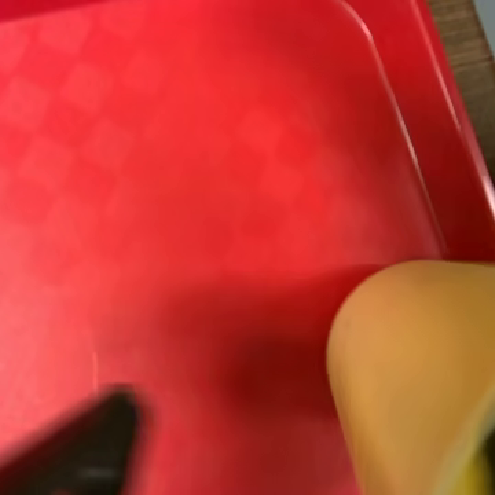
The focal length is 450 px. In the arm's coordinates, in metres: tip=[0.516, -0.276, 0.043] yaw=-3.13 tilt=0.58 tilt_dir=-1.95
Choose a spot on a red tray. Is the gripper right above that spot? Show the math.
Red tray: pixel (160, 164)
Going straight down, the gripper lands at: (270, 368)
Gap right in the picture ~ -0.034 m
Gap up in the picture ~ 0.061 m
Picture right, in the arm's axes = (cos(yaw), sin(yaw)) = (cos(-3.13), sin(-3.13)) = (-1.000, -0.012)
Picture up, in the arm's axes = (-sin(yaw), cos(yaw)) = (0.012, -1.000)
Move = gap right * picture right + gap up * picture up = -0.034 * (-1.000, -0.012) + 0.061 * (0.012, -1.000) = (0.035, -0.061) m
New position = tip + move = (0.516, -0.276) + (0.035, -0.061) = (0.551, -0.337) m
Distance to move = sqrt(0.035**2 + (-0.061)**2) = 0.070 m
Lined up (within 0.02 m)? 0.070 >= 0.02, so no
